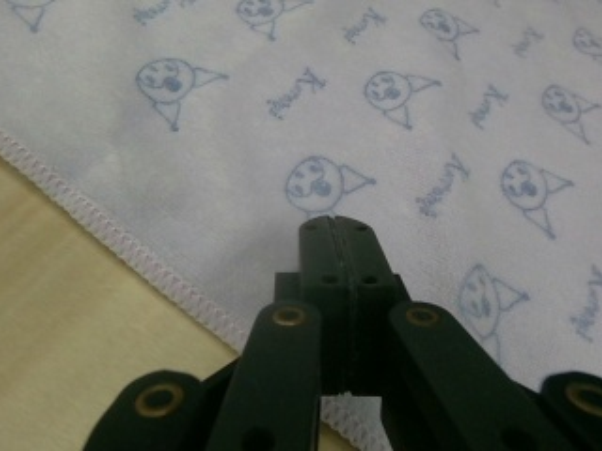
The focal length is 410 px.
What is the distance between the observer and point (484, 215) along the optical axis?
16.8cm

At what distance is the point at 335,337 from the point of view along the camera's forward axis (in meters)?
0.081

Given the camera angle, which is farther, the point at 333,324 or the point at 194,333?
the point at 194,333

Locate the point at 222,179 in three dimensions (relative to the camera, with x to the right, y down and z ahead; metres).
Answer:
(-0.027, -0.016, 0.143)

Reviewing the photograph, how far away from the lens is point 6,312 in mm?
128

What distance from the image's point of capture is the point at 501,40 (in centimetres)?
21.1

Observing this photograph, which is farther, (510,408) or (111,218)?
(111,218)

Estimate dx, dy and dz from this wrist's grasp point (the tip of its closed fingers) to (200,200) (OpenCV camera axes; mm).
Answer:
(-41, -16, 23)

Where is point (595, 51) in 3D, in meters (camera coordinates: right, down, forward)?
(0.165, -0.098, 0.230)

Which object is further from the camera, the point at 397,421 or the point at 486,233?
the point at 486,233

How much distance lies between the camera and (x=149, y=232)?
0.127m

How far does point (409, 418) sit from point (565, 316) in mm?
128

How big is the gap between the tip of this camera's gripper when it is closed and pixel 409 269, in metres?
0.050

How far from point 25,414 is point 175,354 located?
0.158ft

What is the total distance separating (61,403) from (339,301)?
10.0 centimetres

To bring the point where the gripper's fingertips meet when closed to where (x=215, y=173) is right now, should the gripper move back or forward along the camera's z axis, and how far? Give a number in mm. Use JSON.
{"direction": "forward", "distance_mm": 29}

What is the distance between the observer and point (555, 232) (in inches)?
6.86

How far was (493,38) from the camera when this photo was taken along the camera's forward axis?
21.1 cm

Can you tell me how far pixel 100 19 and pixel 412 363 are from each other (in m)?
0.173

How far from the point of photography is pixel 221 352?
127 mm

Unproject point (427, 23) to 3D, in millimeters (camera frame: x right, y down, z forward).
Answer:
(63, -101, 204)

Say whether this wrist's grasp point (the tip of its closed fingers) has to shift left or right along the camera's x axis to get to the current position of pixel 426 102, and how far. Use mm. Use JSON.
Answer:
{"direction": "right", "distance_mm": 47}

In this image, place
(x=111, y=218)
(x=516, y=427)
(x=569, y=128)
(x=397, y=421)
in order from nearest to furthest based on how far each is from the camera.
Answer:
(x=516, y=427) < (x=397, y=421) < (x=111, y=218) < (x=569, y=128)

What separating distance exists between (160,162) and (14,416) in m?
0.089

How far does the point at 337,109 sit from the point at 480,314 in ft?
0.319

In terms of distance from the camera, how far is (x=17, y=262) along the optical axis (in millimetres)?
134

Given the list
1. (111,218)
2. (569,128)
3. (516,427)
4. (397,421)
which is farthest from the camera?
(569,128)
